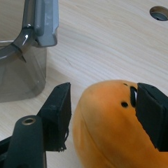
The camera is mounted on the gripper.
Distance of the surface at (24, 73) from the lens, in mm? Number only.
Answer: 175
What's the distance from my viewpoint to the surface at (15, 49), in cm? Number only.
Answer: 12.8
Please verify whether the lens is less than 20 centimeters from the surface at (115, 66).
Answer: No
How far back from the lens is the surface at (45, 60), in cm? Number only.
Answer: 26.4
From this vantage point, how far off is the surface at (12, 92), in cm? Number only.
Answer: 21.4
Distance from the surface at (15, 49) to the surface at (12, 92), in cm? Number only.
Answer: 10.4
